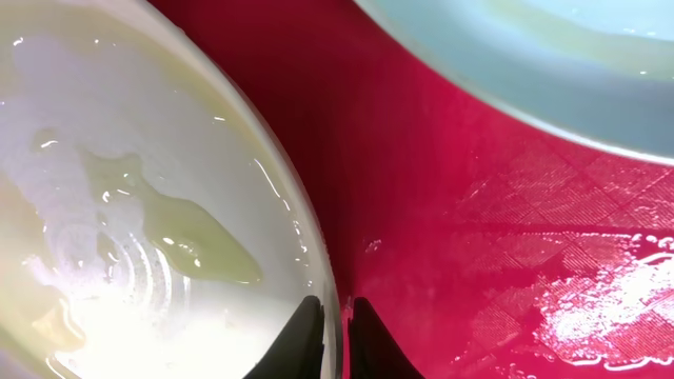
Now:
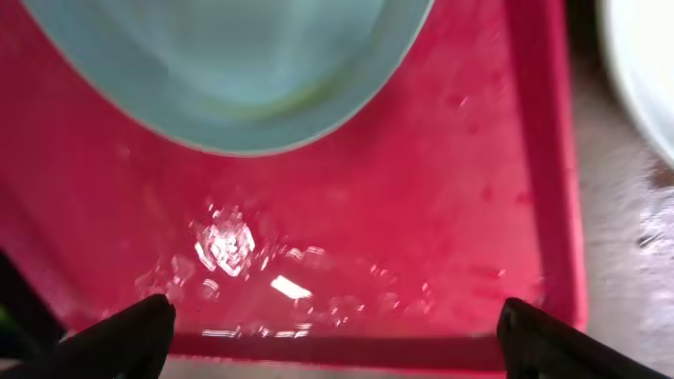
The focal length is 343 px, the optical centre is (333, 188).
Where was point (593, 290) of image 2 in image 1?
out of view
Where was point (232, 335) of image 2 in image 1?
out of view
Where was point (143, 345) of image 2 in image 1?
on the gripper
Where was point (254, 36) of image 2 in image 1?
out of view
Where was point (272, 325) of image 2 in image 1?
out of view
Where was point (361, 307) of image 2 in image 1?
out of view
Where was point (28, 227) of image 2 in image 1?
out of view
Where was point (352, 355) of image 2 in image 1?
out of view
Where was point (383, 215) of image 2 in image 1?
out of view
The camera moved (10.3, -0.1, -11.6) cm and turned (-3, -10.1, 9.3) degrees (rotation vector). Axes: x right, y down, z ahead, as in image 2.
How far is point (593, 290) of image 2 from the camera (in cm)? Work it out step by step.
Same point in image 1: out of view, so can't triangulate
Depth by eye ≈ 15.5 cm
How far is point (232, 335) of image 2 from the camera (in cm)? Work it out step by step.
Same point in image 1: out of view, so can't triangulate
Depth by eye ≈ 25.9 cm
